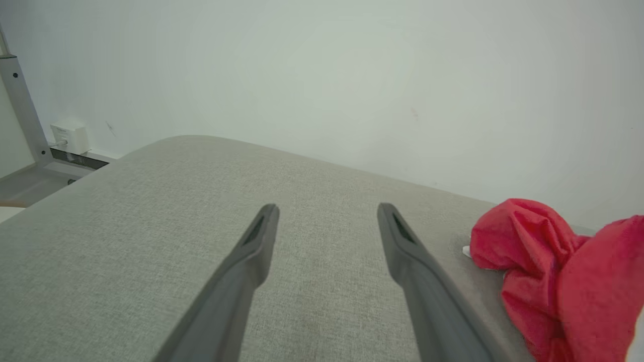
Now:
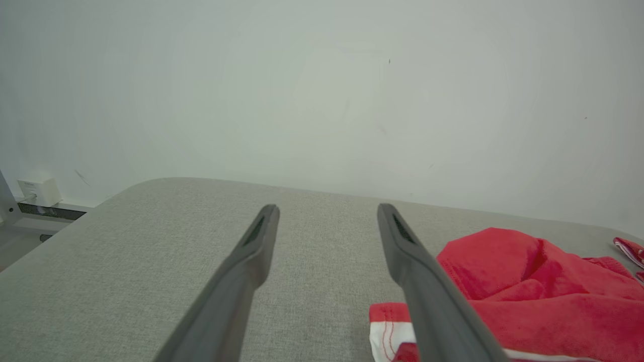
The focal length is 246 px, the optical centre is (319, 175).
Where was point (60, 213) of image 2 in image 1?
[87, 162]
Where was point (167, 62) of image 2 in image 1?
[205, 20]
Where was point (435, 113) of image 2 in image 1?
[470, 102]
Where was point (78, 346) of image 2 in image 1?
[116, 269]
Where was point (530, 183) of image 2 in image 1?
[555, 188]
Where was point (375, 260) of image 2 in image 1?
hidden
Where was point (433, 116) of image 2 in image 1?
[468, 105]
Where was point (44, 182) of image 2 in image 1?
[75, 129]
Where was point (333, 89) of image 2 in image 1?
[368, 65]
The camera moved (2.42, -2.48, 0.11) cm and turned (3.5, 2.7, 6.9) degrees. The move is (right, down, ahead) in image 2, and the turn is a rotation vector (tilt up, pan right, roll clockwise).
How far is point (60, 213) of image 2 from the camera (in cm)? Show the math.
Same point in image 1: (87, 162)
Lens distortion: too large to triangulate
Depth by eye ≈ 74.7 cm
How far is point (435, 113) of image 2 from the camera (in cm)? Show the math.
Same point in image 1: (470, 102)
Lens distortion: small
Corrected for the turn = (470, 102) rotated by (-3.5, -2.7, -6.9) degrees = (444, 104)
Shift in x = 444 − 435 = 9 px, too small to triangulate
Depth by eye ≈ 61.2 cm
